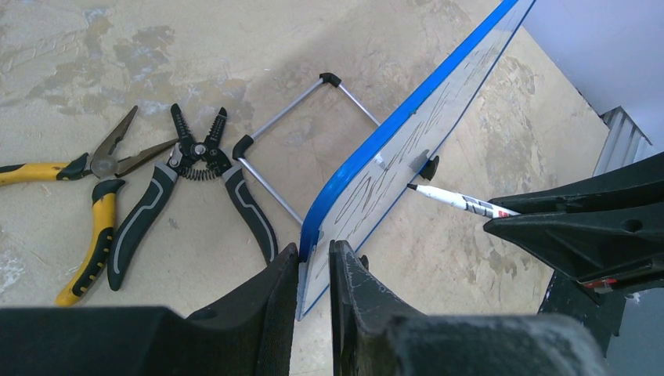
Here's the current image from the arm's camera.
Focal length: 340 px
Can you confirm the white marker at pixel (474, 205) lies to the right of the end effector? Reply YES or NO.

YES

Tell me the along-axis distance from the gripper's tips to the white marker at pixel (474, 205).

0.062 metres

